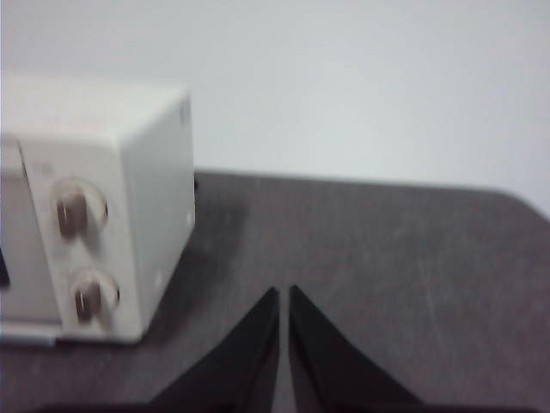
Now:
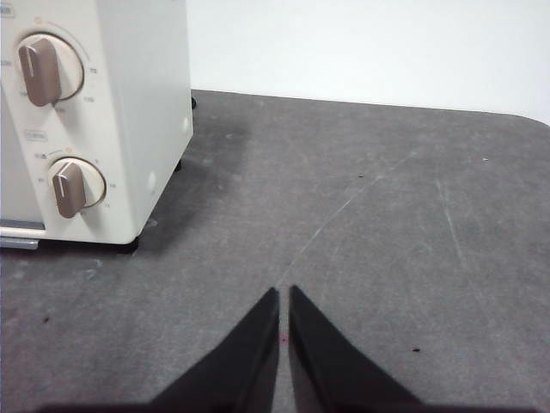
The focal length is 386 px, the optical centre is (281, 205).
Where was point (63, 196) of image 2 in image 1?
[83, 307]
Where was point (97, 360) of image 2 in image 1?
out of view
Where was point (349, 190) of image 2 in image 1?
[338, 273]
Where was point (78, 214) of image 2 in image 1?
[94, 318]
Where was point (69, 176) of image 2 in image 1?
[89, 292]
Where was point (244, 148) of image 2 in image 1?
[241, 230]
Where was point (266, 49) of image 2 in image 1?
[262, 134]
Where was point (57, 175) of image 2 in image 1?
[79, 291]
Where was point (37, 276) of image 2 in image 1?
[53, 372]
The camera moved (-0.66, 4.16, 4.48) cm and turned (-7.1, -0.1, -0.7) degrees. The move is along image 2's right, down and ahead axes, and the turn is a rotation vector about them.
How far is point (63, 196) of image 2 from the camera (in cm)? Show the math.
In image 1: (83, 307)
Lens distortion: small
Without the rotation = (83, 307) rotated by (7.1, 0.1, 0.7) degrees = (88, 255)
Shift in y = 255 - 196 = 59 px
Pixels from centre = 255 - 205 = 50 px
Depth = (focal length * move down - pixels from centre * move ahead) / shift = (386 * 4.16 - 50 * 4.48) / 59 = (1605.76 - 224) / 59 = 1381.76 / 59 = 23.4 cm
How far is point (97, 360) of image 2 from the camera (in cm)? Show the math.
In image 1: out of view, so can't triangulate
Depth ~ 23.5 cm
